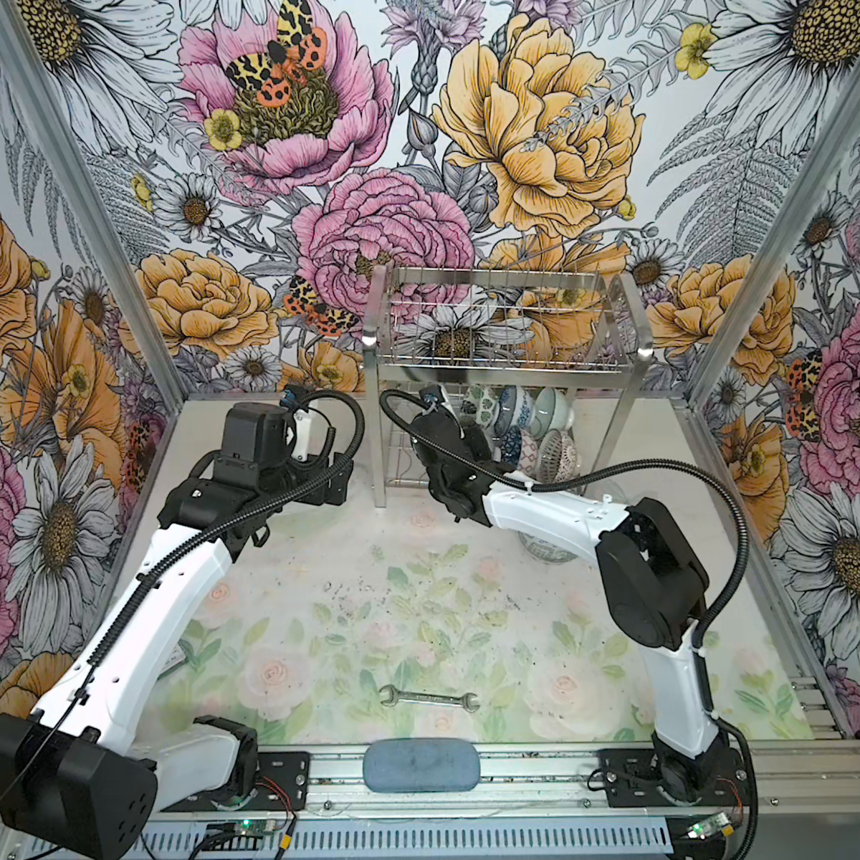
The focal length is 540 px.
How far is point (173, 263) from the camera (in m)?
1.01
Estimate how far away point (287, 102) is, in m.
0.82
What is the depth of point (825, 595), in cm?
90.2
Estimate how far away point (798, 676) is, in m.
0.87
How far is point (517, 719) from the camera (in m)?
0.81
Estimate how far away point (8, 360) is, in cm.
74.6
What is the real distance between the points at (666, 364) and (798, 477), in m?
0.37
